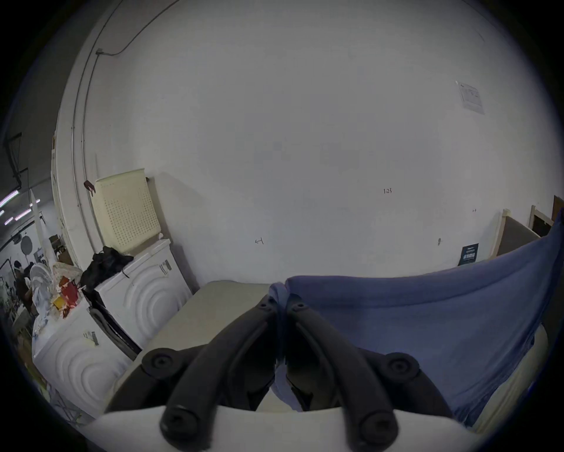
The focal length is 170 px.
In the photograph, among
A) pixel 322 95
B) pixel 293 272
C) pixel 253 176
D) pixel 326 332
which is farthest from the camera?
pixel 293 272

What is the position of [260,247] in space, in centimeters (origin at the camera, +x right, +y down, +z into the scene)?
(-11.9, 11.1, 87.9)

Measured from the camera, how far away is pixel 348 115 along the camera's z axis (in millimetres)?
553

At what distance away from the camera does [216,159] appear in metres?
0.76

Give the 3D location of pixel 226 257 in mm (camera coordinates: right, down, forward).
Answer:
(-341, 189, 967)

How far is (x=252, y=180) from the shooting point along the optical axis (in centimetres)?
75.8

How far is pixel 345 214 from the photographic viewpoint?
0.71 meters

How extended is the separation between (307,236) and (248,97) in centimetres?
72.3

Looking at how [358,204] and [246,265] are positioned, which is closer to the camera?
[358,204]

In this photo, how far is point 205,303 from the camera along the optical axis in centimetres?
80.8

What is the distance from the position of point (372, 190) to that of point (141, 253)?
1.25 meters

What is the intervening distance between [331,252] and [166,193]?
1067 mm

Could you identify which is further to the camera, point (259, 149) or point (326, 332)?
point (259, 149)

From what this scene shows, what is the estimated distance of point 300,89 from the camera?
0.55 metres

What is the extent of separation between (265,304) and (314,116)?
72.0 centimetres

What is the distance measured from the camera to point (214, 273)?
105.0cm

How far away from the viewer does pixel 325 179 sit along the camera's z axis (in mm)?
678

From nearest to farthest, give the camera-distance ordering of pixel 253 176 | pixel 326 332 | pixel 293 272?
pixel 326 332 → pixel 253 176 → pixel 293 272

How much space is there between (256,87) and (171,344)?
49.11 inches

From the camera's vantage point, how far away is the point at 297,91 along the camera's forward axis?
0.56 metres

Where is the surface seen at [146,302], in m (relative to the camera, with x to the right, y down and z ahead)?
(-0.755, 0.418, 0.663)

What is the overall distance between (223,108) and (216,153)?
0.768 ft

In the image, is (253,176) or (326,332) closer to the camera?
(326,332)
